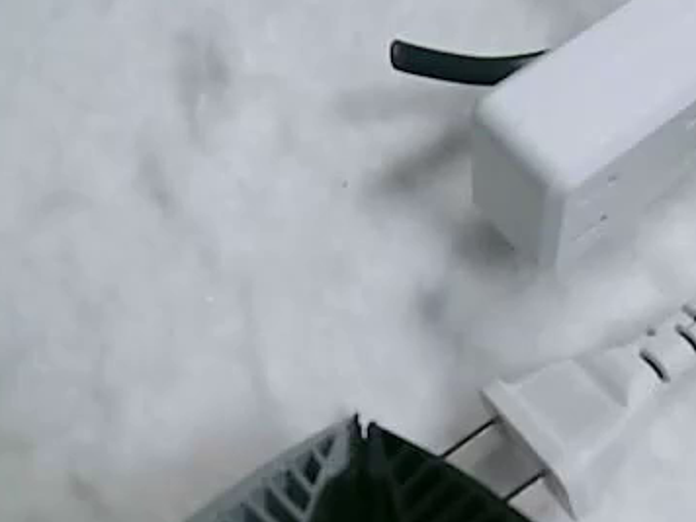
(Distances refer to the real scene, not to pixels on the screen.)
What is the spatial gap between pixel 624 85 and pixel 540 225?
0.022 m

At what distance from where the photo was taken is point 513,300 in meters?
0.134

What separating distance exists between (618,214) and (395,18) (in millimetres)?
51

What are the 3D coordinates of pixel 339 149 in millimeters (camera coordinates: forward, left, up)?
(145, 1, 18)

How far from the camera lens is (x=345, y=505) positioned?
0.116 m

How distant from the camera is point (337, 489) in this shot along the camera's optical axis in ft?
0.375

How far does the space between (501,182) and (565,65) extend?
1.9cm

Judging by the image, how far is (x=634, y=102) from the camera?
0.355ft

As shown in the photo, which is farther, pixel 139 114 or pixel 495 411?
pixel 139 114

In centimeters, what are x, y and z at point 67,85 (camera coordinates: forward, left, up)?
(15.8, 4.8, 3.0)

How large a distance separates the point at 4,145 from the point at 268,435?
0.227 feet

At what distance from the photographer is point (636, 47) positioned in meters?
0.110

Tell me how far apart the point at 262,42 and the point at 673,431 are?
0.297ft

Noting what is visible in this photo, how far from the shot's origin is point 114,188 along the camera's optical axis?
0.151m

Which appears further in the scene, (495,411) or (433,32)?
(433,32)

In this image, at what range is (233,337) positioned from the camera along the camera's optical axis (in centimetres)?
14.0

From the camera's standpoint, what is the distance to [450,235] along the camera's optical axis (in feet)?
0.452

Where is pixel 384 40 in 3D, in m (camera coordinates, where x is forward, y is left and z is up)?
(0.148, -0.006, 0.037)

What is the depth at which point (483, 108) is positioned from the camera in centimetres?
11.5

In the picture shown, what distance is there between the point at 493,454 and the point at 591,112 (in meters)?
0.051
